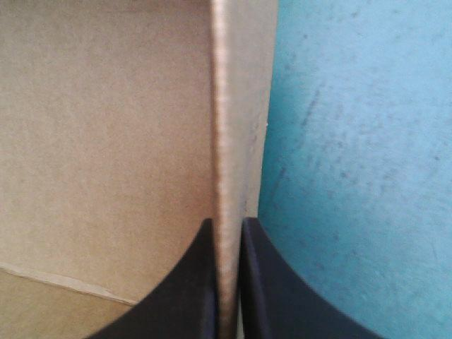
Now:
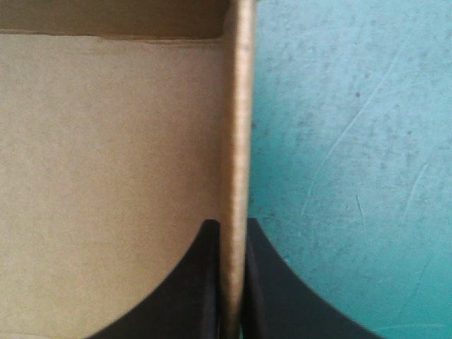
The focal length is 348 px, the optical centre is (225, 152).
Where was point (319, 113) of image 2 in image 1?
[417, 175]
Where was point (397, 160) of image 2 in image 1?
out of view
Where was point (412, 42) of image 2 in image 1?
out of view
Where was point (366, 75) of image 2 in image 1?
out of view
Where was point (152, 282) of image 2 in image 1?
hidden
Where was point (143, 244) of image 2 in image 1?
hidden
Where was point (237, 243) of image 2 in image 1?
moved
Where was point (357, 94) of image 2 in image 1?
out of view
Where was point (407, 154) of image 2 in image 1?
out of view
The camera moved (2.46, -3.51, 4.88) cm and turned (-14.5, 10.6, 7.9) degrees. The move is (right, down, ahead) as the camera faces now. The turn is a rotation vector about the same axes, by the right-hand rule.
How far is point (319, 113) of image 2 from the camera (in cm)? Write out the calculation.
Same point in image 1: (417, 175)
Lens distortion: small
Without the rotation = (417, 175) rotated by (14.5, -10.6, -7.9) degrees = (339, 67)
Disparity in y = 67 - 113 = -46 px
Pixels from centre = 67 - 152 = -85 px
Depth = (focal length · move down - pixels from centre · move ahead) / disparity = (348 · (-3.51) - (-85) · 4.88) / (-46) = (-1221.48 - (-414.8)) / (-46) = -806.68 / (-46) = 17.5 cm
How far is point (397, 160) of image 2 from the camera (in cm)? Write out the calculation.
Same point in image 1: out of view, so can't triangulate
Depth ≈ 17.2 cm
